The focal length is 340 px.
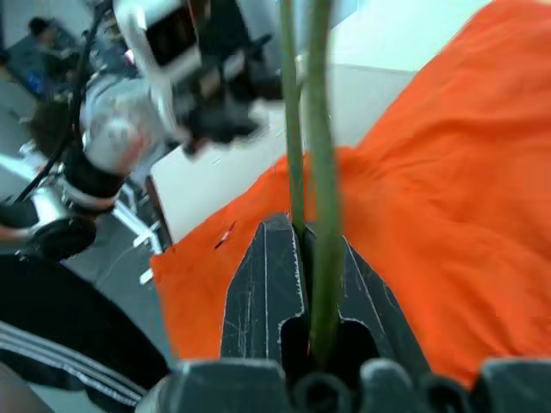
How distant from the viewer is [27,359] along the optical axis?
2.331ft

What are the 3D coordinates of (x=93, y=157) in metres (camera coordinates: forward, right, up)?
(0.310, -0.162, 0.043)

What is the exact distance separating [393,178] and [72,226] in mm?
319

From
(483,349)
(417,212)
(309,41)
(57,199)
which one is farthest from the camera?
(57,199)

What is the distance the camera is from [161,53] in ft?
0.706

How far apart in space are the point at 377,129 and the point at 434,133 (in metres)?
0.060

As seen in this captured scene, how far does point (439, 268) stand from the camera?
215 millimetres

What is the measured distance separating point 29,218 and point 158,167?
319 millimetres

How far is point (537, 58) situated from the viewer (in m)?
0.305

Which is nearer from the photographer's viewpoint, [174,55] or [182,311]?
[174,55]

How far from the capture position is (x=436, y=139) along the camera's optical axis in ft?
0.991

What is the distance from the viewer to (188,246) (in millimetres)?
372

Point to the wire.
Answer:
(323, 172)

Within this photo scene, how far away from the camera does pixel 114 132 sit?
0.294 m

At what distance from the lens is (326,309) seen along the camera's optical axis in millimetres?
61

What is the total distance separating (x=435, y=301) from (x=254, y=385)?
0.191 m

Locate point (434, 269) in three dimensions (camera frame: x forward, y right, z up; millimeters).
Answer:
(216, 105, -41)

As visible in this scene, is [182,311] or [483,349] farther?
[182,311]
